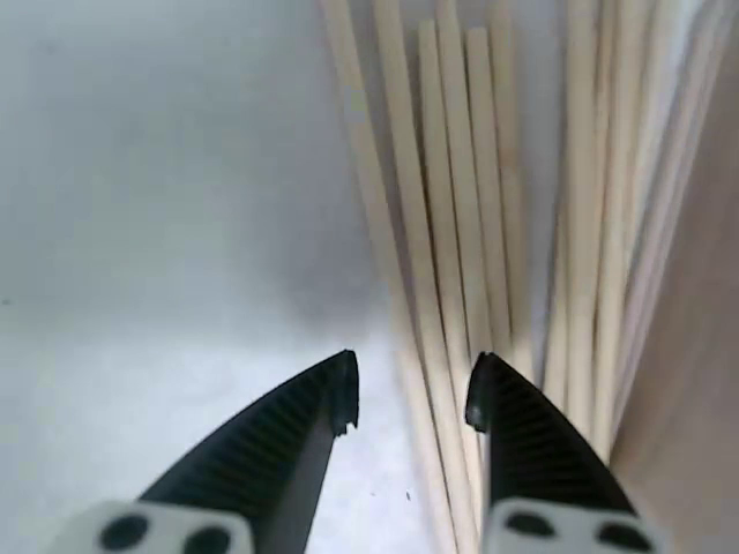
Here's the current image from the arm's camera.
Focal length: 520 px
From the camera, how far is the loose chopsticks near [443, 172] (millimetres)? Just the number.
Answer: 141
I want to know how far pixel [179, 486] is from the camera. I need it in millimetres. Just the number.
Answer: 88
So how far is pixel [216, 249] from the loose chopsticks near [443, 172] (millimetres)? Just the number.
Answer: 64
Looking at this photo, what's the depth of pixel [545, 25] (millimetres)? Just the number.
Answer: 136
Find the depth of pixel [525, 172]. I need it in millimetres. Just the number.
Answer: 147
Depth of pixel [340, 461] from the viewer (millimetres)? Just the number.
Answer: 162
What's the depth to pixel [370, 47] (millimetres)? Just the number.
Answer: 130
From where this photo was taken, how far away is pixel [397, 88] (millimetres)? Just the number.
Answer: 132
